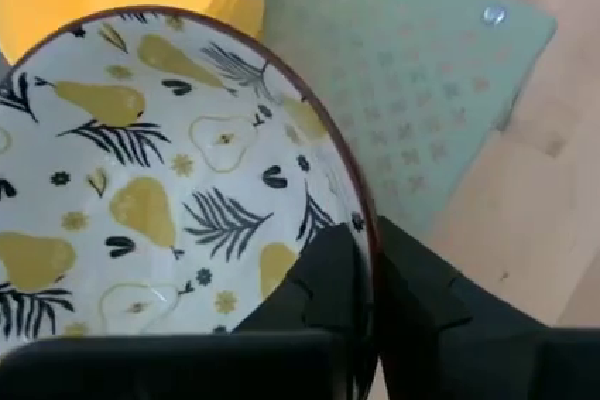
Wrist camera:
Question: Calculate the end-effector-frame translation, excluding approach, that aligns the gripper with the raised green platform at (411, 50).
Answer: right 33 mm, then up 30 mm

Question: how far is the white mini bowl at (137, 190) off the gripper centerline, left or right?
Answer: left 67 mm

Question: Along the gripper's pointing direction, how far is the fingertip plane from the raised green platform at (411, 50)?
Answer: 102 mm

Question: Robot self-check: advance 80 mm in gripper direction; still short of the white mini bowl at (137, 190)? Yes or no?
Answer: no

